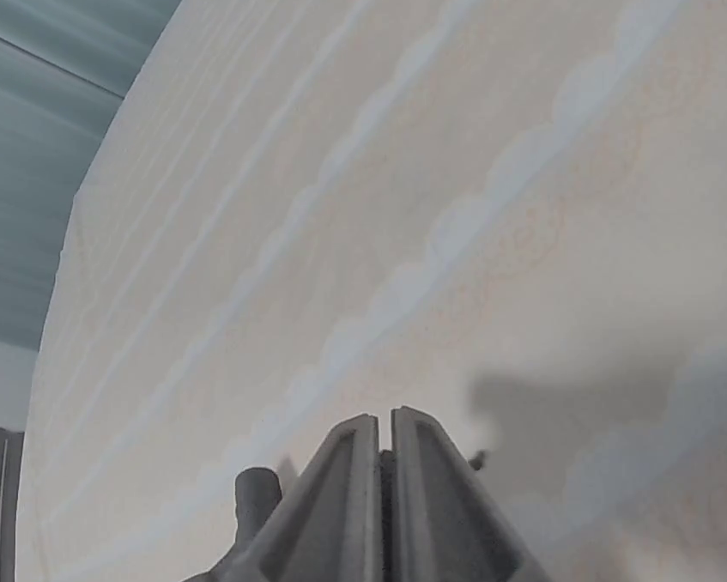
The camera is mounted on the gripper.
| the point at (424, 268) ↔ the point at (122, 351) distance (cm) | 33 |
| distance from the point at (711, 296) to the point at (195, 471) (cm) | 23 |
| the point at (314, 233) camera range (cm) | 19 |
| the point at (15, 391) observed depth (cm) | 209 |
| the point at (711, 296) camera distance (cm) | 8 |
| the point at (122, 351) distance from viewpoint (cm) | 37 |
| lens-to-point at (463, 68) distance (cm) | 15 |
